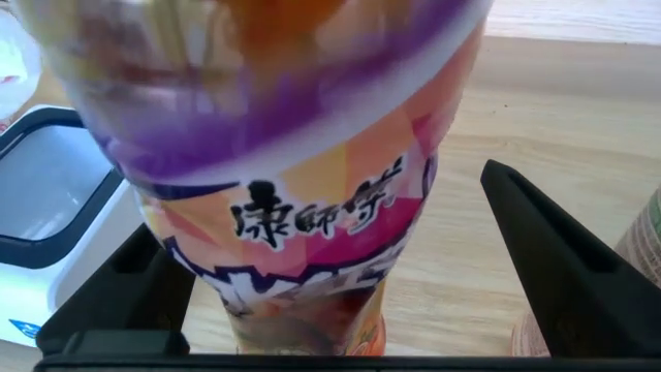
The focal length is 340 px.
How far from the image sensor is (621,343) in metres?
0.06

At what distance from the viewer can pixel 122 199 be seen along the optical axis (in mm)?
152

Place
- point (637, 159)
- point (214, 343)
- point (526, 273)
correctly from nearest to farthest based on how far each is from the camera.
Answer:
point (526, 273) < point (214, 343) < point (637, 159)

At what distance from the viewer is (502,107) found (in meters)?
0.29

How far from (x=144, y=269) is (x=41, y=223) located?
0.12 metres

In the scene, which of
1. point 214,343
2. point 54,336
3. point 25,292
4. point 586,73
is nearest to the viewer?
point 54,336

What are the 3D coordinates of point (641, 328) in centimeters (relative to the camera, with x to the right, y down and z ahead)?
(5.8, 2.6, 6.2)

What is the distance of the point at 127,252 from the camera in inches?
3.16

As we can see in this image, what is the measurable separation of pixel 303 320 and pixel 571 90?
0.35 metres

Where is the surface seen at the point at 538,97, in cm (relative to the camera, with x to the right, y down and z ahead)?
(18.9, -7.9, 30.2)

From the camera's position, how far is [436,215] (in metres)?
0.22

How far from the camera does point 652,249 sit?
8.0 centimetres

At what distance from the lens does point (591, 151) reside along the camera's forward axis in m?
0.26

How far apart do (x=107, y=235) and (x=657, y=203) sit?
0.19 metres

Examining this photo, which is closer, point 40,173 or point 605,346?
point 605,346

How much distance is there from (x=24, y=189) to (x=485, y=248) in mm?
251

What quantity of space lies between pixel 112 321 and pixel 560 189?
0.27 metres

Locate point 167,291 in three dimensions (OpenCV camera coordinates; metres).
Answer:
(-0.039, 0.026, 0.080)

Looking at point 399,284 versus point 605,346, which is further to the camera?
point 399,284

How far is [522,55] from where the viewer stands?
34.8 cm

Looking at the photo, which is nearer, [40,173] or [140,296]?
[140,296]

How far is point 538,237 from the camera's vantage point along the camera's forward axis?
88 millimetres

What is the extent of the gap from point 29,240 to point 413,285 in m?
0.18
